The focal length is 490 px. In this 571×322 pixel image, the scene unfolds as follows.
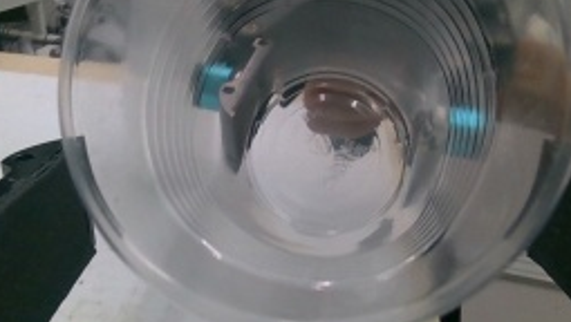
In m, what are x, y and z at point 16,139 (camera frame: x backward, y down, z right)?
(-0.421, -0.019, -0.239)

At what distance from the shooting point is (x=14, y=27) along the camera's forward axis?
266.7 centimetres

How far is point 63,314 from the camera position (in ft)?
0.857

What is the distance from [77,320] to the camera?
258 mm

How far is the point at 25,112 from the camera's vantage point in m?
0.469

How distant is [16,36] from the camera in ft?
8.405

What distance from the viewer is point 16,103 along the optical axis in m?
0.484

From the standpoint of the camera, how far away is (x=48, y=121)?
0.458 meters

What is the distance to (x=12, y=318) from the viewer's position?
7.1 cm

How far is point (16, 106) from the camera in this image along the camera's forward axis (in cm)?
48.0
